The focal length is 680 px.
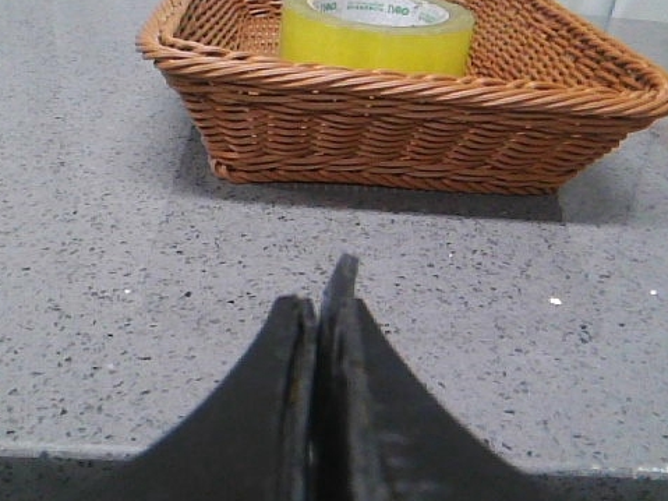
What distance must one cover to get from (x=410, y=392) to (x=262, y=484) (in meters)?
0.027

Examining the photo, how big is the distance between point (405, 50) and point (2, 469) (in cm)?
25.5

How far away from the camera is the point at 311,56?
0.357 meters

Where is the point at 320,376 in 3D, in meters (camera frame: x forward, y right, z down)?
(0.108, -0.002, 0.019)

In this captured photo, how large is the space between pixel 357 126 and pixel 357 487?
9.11 inches

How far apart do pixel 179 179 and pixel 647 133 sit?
1.000 ft

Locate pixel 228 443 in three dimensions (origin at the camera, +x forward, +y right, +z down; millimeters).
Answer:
(72, -11, 20)

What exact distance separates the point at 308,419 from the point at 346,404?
1.3cm

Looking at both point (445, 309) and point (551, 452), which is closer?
point (551, 452)

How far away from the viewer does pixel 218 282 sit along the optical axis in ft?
0.829

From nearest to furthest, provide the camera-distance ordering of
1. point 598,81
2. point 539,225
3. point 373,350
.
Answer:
point 373,350
point 539,225
point 598,81

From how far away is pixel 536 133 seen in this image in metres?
0.294

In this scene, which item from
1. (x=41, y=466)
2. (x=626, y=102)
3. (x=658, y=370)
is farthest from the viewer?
(x=626, y=102)

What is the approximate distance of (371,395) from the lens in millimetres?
84

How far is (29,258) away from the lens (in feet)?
0.829

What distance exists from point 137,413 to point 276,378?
0.402ft

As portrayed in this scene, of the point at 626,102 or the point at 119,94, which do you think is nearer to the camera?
the point at 626,102

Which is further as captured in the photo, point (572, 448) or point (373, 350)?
point (572, 448)

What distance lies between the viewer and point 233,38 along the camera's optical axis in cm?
46.4

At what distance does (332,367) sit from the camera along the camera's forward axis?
0.332ft

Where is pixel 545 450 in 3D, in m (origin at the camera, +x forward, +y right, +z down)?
(0.202, 0.060, 0.056)

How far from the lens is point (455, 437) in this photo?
0.076 meters

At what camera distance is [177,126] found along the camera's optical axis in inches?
14.50
